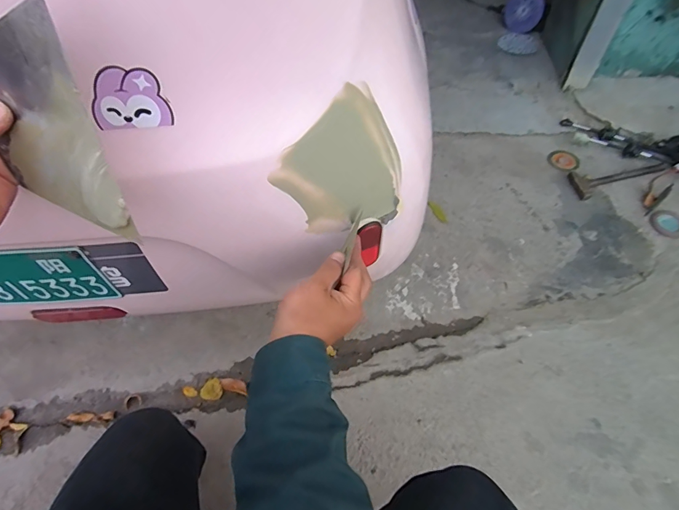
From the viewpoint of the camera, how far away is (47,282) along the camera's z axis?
52.6 cm

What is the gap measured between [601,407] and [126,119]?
0.965 metres

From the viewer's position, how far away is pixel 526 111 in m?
1.315

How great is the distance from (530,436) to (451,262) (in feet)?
1.407

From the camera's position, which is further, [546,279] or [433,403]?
[546,279]

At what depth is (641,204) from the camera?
1113 millimetres

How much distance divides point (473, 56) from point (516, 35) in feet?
0.758

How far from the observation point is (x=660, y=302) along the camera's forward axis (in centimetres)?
97.4

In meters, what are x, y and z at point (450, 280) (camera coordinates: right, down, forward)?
(0.282, 0.065, 1.006)

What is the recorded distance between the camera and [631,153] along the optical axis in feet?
3.939

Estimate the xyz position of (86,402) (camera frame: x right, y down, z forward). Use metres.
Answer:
(-0.544, 0.317, 0.865)

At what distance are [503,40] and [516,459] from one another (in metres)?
1.438

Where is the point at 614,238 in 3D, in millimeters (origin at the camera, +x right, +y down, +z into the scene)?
(751, -46, 1074)

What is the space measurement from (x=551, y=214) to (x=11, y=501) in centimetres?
139.3

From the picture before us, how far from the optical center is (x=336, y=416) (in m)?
0.363

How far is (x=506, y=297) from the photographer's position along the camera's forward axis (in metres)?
0.982

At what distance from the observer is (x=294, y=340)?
1.256 ft

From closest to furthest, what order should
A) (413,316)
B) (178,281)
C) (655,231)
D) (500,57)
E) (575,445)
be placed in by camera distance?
(178,281), (575,445), (413,316), (655,231), (500,57)

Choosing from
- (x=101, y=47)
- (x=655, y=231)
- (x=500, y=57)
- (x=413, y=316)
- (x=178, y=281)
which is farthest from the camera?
(x=500, y=57)

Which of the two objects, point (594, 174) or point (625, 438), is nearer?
point (625, 438)

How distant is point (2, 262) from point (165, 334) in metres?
0.498

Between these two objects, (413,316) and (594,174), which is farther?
(594,174)

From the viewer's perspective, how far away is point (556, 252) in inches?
41.27
